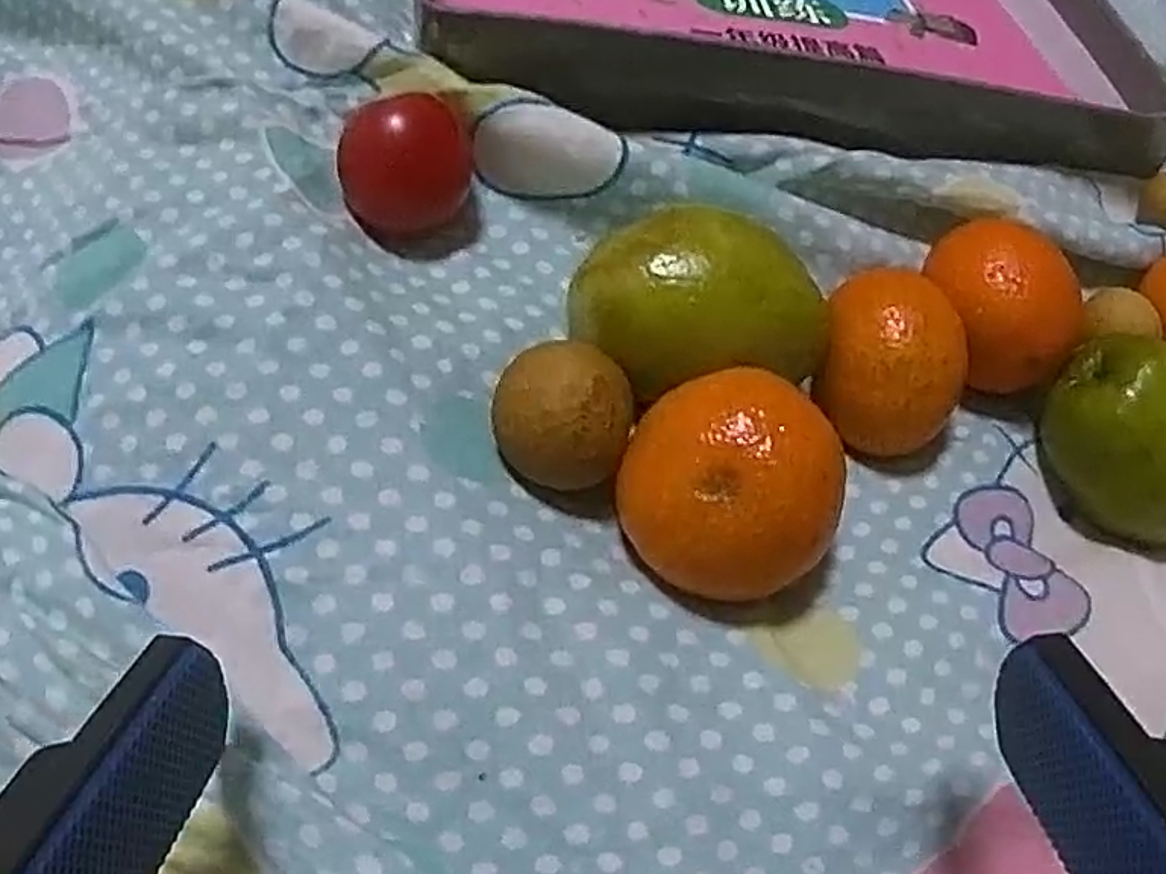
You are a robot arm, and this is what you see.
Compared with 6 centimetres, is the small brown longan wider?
no
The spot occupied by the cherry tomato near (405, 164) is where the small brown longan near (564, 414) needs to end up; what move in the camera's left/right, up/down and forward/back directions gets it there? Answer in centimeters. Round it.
left by 3 centimetres, up by 5 centimetres, forward by 2 centimetres
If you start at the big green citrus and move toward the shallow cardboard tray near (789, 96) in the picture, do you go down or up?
up
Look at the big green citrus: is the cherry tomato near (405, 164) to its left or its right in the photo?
left
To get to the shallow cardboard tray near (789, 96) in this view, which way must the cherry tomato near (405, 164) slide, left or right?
right
